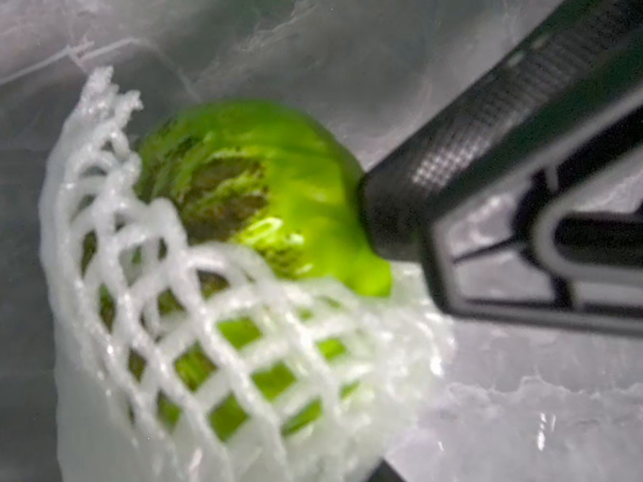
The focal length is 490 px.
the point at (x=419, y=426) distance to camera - 194 mm.
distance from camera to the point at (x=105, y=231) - 80 mm.
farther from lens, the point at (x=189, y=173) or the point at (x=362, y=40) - The point at (x=362, y=40).
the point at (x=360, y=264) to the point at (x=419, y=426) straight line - 115 mm.
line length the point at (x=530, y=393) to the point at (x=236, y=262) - 173 mm.
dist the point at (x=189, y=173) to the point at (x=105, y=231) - 20 mm.
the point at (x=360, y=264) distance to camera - 96 mm.
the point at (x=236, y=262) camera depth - 84 mm.
